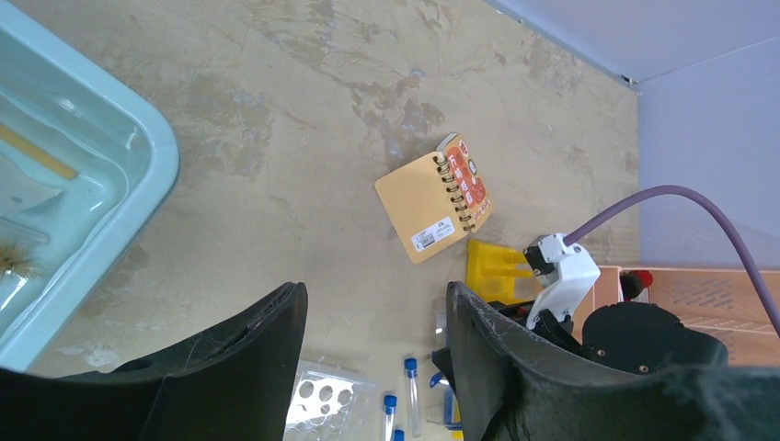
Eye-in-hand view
Prompt: If the robot picked up the teal bin located at (69, 107) and set it down at the tan spiral notebook, would the object move farther from the camera or closer to the camera?
Response: farther

Prompt: If the tan spiral notebook stays put, which way does the teal bin located at (69, 107) go to reach it, right or left?
Response: right

Prompt: To land on the tan spiral notebook, should the teal bin located at (69, 107) move up or down on screen?
Response: down

